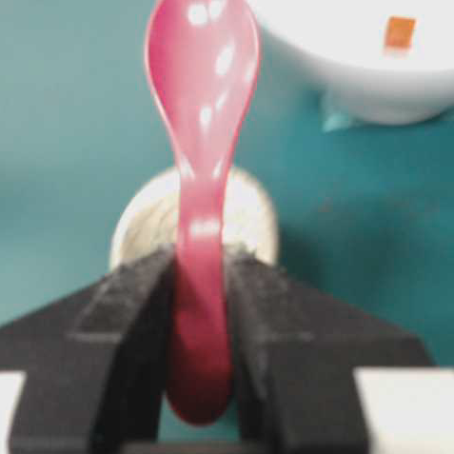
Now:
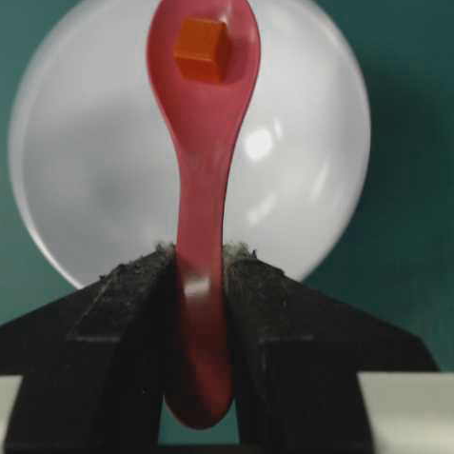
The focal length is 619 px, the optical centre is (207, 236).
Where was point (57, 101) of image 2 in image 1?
out of view
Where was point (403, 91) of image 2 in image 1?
out of view
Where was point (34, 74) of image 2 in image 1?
out of view
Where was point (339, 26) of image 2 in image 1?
out of view
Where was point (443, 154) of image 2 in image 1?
out of view
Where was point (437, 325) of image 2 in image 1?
out of view
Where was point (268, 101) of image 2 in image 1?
out of view
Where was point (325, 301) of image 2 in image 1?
on the gripper
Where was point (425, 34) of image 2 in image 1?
out of view
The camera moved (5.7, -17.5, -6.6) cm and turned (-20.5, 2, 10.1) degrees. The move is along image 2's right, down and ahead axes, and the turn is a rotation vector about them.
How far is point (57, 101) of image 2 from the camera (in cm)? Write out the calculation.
Same point in image 1: out of view, so can't triangulate
Depth ≈ 28.9 cm
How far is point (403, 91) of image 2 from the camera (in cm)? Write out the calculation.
Same point in image 1: out of view, so can't triangulate
Depth ≈ 32.0 cm
